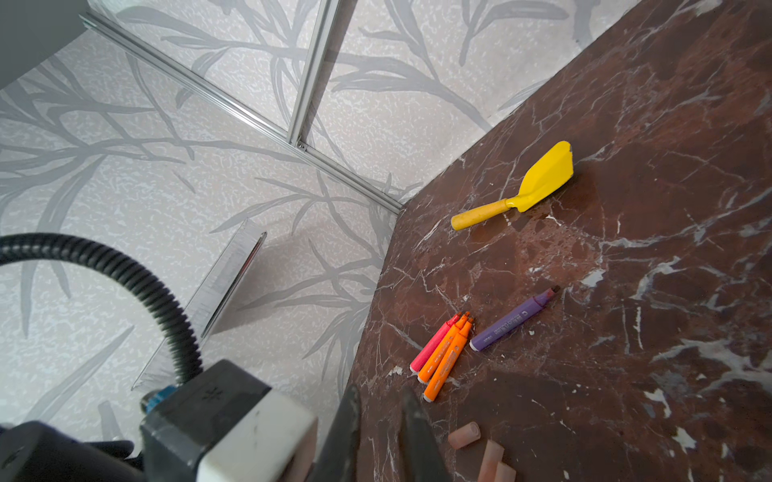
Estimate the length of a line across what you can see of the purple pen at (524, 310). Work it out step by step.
Actual span ≈ 12.0 cm
Opposite edges: (472, 348), (559, 287)
Span in the image = √((559 − 472)² + (348 − 287)²) = 106 px
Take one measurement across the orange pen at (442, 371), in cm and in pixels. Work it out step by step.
Actual span ≈ 11.7 cm
Opposite edges: (427, 400), (469, 322)
Span in the image = √((469 − 427)² + (400 − 322)²) = 89 px
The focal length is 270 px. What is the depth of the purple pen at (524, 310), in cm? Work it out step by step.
Depth = focal length × actual span ÷ span in the image = 270 × 12.0 ÷ 106 = 30.6 cm
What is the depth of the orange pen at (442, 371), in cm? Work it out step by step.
Depth = focal length × actual span ÷ span in the image = 270 × 11.7 ÷ 89 = 35.5 cm
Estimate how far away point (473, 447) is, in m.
0.294
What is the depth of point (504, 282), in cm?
35.7
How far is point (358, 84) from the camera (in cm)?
63.5
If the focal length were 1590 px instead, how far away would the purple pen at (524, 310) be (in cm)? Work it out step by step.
Depth = focal length × actual span ÷ span in the image = 1590 × 12.0 ÷ 106 = 180.0 cm
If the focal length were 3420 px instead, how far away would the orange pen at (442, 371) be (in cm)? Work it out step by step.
Depth = focal length × actual span ÷ span in the image = 3420 × 11.7 ÷ 89 = 449.6 cm
